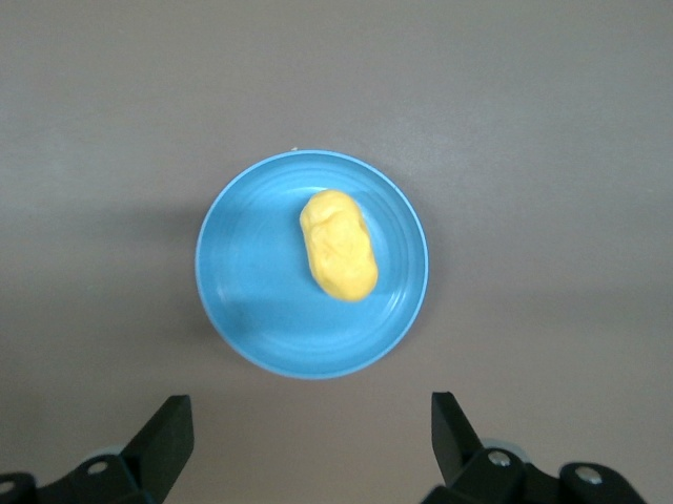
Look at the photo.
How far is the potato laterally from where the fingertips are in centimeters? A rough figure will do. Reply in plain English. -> Something like 1cm right.
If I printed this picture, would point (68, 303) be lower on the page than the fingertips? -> No.
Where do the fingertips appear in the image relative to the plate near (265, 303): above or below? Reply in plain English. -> The fingertips appear below the plate near (265, 303) in the image.
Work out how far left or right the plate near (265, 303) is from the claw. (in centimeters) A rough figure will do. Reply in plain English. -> Close to 5cm left.
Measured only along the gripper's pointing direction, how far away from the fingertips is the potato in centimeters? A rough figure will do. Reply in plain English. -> 15cm ahead.
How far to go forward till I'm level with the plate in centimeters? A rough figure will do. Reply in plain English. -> 20cm.
